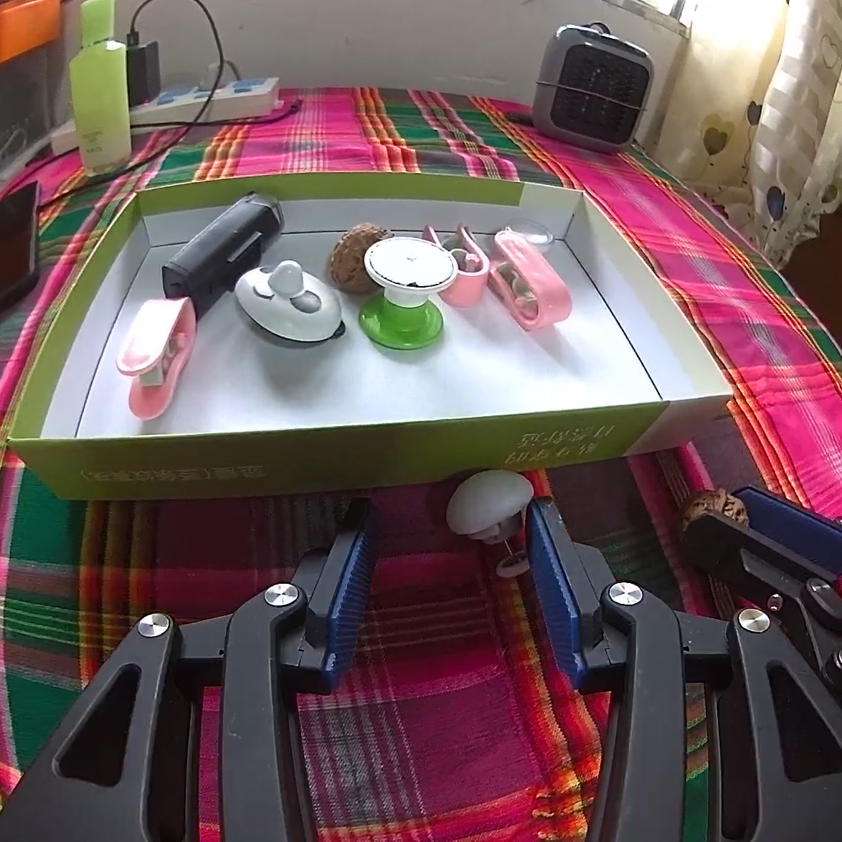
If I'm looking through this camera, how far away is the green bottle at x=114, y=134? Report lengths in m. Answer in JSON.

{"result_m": 0.223}

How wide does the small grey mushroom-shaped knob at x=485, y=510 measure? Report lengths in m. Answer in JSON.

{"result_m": 0.019}

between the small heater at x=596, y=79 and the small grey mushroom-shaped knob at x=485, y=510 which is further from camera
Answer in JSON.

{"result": "small heater"}

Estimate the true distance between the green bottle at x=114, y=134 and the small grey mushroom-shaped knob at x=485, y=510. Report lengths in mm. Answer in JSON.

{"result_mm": 375}

